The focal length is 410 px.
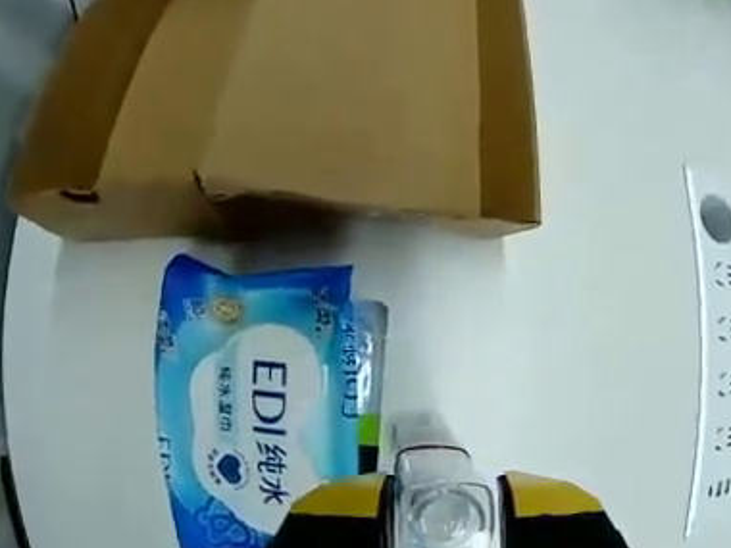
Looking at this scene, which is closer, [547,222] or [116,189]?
[116,189]

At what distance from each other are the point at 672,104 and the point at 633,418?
25.5 cm

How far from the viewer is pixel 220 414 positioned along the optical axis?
0.19 m

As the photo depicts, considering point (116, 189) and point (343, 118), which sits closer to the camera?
point (116, 189)

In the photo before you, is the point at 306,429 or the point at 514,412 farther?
the point at 514,412

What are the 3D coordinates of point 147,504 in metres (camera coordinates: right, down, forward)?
(-0.160, 0.151, 0.218)

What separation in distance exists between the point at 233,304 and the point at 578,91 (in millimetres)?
271

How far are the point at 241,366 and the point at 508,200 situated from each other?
0.16 meters

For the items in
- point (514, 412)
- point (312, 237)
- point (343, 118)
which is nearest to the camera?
point (343, 118)

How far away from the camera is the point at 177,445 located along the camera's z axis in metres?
0.19

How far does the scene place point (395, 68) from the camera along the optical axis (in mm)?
210

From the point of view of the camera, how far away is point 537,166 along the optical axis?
19.1 centimetres

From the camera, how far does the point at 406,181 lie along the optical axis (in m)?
0.20

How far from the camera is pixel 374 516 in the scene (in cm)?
8.2

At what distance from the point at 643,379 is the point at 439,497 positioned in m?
0.19

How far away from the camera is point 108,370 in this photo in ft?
0.78

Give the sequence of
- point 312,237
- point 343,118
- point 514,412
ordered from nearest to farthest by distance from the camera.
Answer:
point 343,118, point 514,412, point 312,237

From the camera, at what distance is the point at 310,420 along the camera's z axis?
18.5 cm

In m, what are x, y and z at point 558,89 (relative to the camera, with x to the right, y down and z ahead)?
(0.134, -0.139, 0.250)

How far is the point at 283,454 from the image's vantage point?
0.602ft

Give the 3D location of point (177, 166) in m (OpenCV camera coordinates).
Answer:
(-0.134, -0.075, 0.257)

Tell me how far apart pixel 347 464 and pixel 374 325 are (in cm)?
7.9

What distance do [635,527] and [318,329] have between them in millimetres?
245
